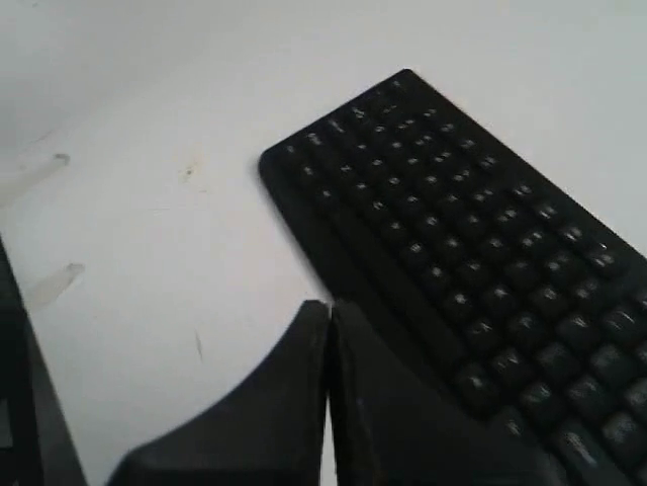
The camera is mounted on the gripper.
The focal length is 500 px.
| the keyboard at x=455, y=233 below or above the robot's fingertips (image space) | above |
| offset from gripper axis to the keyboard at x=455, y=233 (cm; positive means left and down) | [-7.8, 3.4] |
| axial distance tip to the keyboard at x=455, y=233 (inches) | 6.7 |
